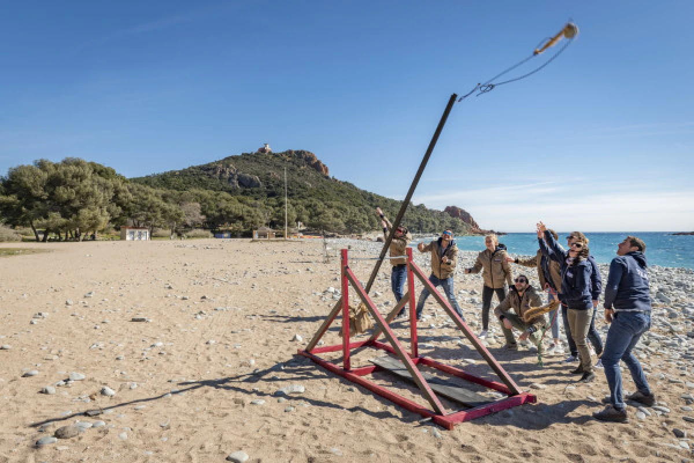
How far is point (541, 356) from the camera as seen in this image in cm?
679

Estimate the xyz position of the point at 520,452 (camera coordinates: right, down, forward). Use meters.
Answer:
(1.84, 2.34, 4.14)

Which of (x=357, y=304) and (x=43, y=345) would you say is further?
(x=357, y=304)

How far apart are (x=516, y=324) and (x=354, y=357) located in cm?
306

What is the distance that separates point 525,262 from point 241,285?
1072cm

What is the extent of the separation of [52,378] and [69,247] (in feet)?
114

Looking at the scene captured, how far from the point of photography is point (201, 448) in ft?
13.6

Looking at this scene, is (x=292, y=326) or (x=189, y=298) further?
(x=189, y=298)

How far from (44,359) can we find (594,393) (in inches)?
353

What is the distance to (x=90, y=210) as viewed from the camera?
48.8 metres

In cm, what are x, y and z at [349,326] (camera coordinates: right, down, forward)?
(5, 164, 676)

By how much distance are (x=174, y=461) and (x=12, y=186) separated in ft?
198

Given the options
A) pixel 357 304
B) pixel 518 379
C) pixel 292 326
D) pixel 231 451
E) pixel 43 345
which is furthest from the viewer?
pixel 357 304

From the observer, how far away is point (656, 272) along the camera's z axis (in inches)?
963

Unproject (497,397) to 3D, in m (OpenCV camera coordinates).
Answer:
(2.19, 2.41, 5.67)

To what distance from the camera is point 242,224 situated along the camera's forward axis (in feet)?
259

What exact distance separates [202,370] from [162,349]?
1553 mm

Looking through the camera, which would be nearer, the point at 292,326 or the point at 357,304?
the point at 292,326

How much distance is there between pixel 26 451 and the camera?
13.2 feet

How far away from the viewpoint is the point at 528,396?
5324 millimetres

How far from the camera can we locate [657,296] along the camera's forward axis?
13508 millimetres

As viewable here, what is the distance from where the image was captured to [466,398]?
5.34 m

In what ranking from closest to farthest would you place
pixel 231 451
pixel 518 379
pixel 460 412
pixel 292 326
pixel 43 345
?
pixel 231 451, pixel 460 412, pixel 518 379, pixel 43 345, pixel 292 326
